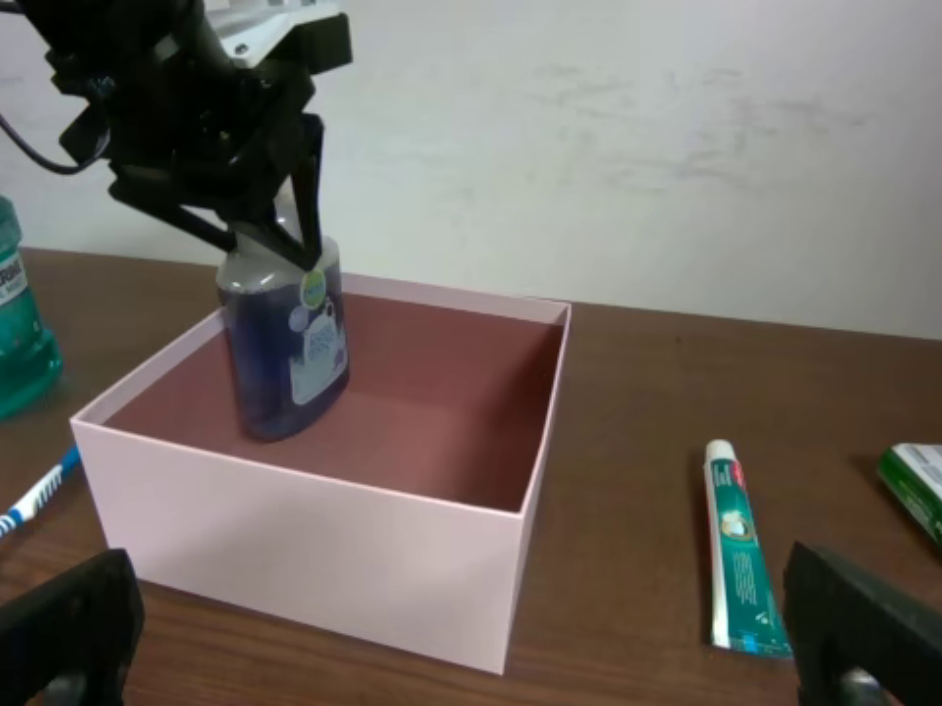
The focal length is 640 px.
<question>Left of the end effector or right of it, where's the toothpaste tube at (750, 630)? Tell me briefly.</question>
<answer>From what I can see, right.</answer>
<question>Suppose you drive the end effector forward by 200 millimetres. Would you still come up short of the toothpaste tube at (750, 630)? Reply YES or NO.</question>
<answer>NO.</answer>
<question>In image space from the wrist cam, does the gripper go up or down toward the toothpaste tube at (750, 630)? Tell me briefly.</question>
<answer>I'd say down.</answer>
